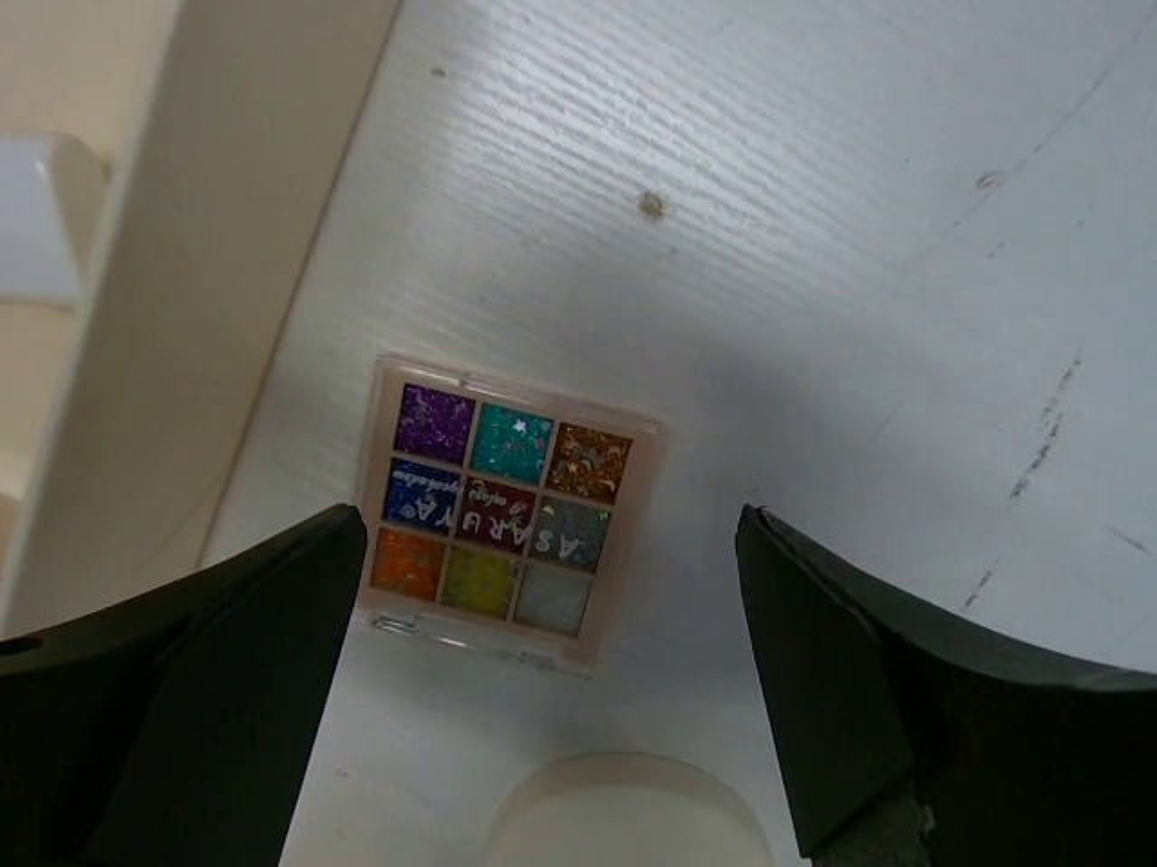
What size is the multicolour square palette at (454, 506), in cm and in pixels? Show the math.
Actual size ≈ 7.0 cm
Opposite edges: (360, 483), (627, 549)
Size in the image = √((627 − 360)² + (549 − 483)²) = 275 px
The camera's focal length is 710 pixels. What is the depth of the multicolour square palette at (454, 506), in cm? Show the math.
Depth = focal length × actual size ÷ size in the image = 710 × 7.0 ÷ 275 = 18.1 cm
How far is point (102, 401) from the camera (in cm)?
11.2
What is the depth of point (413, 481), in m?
0.18
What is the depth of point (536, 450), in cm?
17.3
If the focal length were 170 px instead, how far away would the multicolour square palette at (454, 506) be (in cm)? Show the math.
Depth = focal length × actual size ÷ size in the image = 170 × 7.0 ÷ 275 = 4.3 cm
